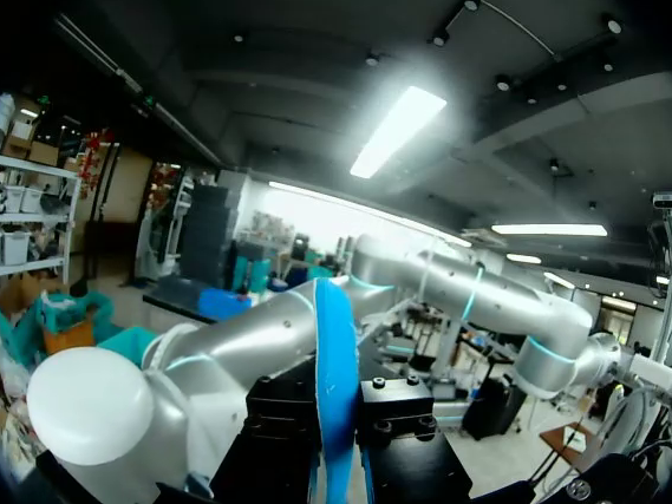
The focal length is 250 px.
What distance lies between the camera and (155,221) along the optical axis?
3.484 meters

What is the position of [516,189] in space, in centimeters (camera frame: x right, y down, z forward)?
(260.8, -95.5, 285.5)

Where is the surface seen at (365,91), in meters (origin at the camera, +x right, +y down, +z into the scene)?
(0.289, -1.617, 2.122)

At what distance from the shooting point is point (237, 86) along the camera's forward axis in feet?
8.016

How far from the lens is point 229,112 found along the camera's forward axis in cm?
323.8

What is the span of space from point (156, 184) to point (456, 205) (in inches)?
223.66

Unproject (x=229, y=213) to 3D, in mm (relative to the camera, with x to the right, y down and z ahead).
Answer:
(-759, -287, 1665)

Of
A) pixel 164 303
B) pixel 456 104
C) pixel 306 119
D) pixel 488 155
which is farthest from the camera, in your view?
pixel 306 119

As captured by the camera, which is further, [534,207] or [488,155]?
[534,207]

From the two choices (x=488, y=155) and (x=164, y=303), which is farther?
(x=488, y=155)

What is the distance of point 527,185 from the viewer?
248.9 centimetres

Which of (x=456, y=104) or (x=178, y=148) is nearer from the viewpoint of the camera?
(x=456, y=104)

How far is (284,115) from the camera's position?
2.994 metres

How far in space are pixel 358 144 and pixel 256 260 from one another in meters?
2.284

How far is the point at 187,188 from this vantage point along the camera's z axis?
12.436ft

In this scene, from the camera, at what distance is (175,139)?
138.06 inches

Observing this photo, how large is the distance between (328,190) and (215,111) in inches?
103.77

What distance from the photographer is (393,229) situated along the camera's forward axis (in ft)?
16.929

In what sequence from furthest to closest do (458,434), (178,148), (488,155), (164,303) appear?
(178,148)
(488,155)
(458,434)
(164,303)

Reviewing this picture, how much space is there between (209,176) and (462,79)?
14.574 feet

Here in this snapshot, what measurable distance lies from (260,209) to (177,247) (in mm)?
1895

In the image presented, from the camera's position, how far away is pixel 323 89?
211.5 centimetres

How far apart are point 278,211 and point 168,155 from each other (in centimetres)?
256.3
